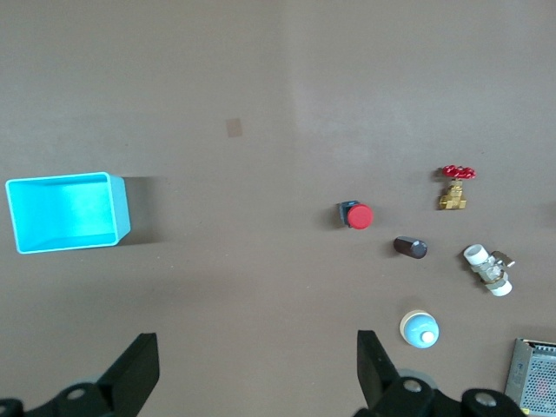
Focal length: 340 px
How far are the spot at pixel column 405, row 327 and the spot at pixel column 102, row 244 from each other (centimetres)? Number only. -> 51.6
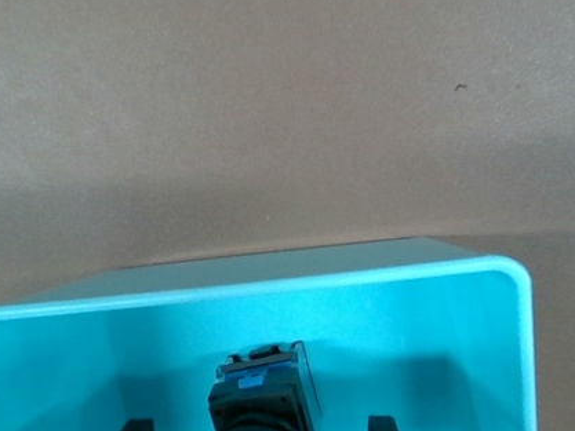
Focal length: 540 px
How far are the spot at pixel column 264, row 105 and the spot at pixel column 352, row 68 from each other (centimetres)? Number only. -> 3.3
